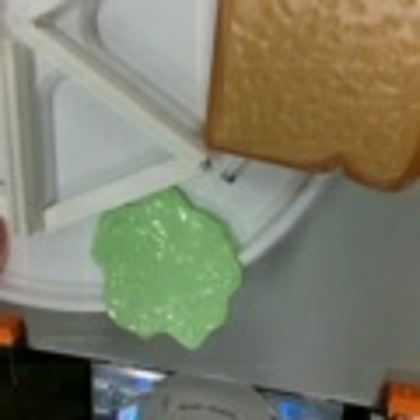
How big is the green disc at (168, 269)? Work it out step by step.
Real span ≈ 7.4 cm
Edges: (144, 196), (195, 349)
Apparent span = √((195 - 144)² + (349 - 196)²) = 161 px
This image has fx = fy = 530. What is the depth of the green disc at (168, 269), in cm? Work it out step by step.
Distance = focal length × real span / apparent span = 530 × 7.4 / 161 = 24.4 cm
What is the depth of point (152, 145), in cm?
22.6
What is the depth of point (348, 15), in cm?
17.4
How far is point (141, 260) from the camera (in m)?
0.24
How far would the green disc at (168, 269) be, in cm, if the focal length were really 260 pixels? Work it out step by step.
Distance = focal length × real span / apparent span = 260 × 7.4 / 161 = 12.0 cm
